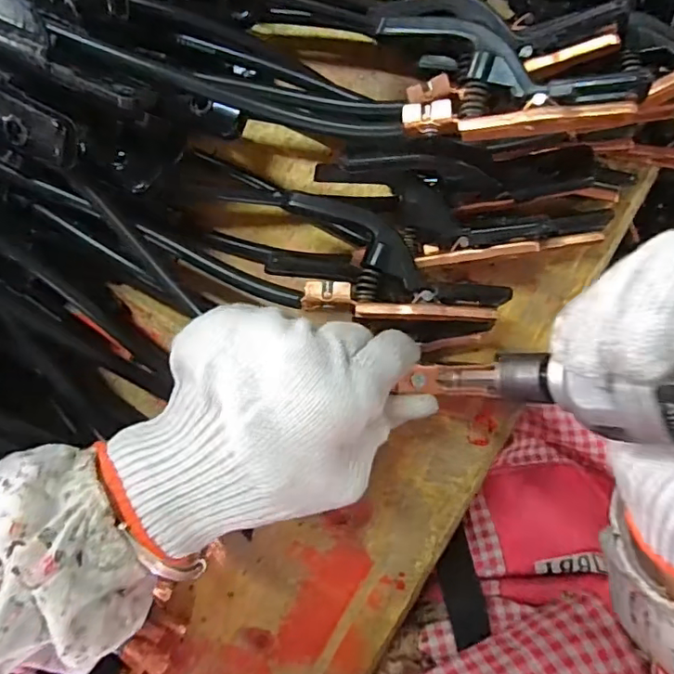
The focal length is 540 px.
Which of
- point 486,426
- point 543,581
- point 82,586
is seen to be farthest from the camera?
point 543,581

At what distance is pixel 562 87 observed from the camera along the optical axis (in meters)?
0.197

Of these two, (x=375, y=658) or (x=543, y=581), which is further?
(x=543, y=581)

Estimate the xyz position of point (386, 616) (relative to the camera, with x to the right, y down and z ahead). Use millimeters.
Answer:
(29, 149, 311)

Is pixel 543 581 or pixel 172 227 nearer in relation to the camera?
pixel 172 227

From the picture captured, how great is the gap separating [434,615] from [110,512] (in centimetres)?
23.1

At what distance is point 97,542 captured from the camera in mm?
209

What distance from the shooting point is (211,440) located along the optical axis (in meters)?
0.222

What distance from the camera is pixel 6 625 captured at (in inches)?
8.14

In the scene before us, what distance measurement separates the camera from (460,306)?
256 mm

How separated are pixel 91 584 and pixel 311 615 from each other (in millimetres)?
151

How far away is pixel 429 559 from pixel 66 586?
7.14 inches

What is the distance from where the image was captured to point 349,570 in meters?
0.315

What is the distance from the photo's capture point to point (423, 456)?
12.00 inches

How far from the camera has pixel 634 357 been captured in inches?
5.19

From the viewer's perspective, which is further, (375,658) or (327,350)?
(375,658)

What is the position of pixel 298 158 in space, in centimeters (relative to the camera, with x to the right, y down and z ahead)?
(-2.2, -10.7, 31.1)

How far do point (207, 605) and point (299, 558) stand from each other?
0.058 meters

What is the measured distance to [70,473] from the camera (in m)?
0.226

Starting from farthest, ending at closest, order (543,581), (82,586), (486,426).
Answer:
(543,581), (486,426), (82,586)

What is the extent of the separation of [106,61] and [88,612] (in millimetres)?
220

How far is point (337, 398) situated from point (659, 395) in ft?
0.351

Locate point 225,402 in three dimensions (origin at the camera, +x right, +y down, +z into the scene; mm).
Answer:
(-42, 24, 218)
